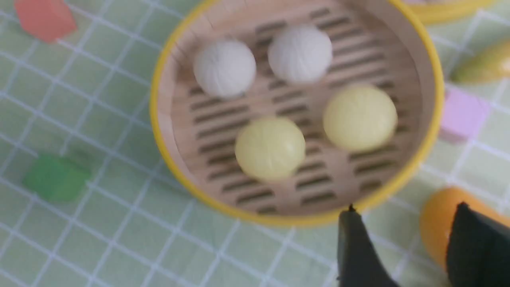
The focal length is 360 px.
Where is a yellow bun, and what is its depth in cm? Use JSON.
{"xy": [269, 142], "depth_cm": 28.6}
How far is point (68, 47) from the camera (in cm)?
39.8
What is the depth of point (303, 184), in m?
0.30
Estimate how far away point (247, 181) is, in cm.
31.1
